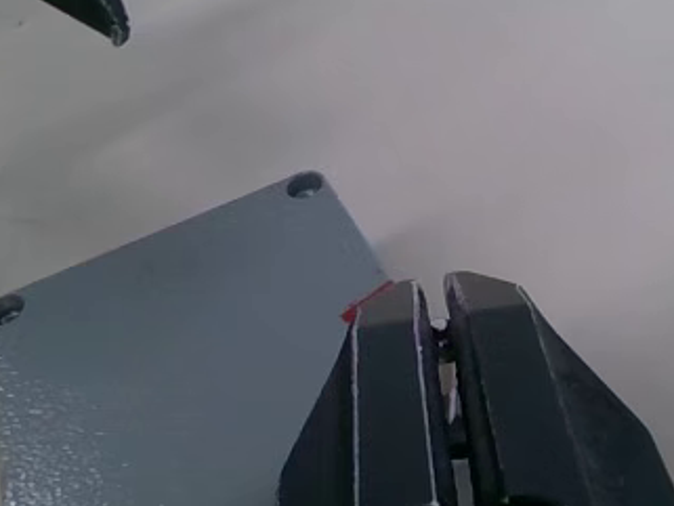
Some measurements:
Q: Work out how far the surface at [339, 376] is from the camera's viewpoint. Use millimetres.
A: 81 mm
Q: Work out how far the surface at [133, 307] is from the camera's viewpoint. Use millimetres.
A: 143 mm
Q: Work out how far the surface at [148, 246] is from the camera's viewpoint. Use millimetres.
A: 153 mm
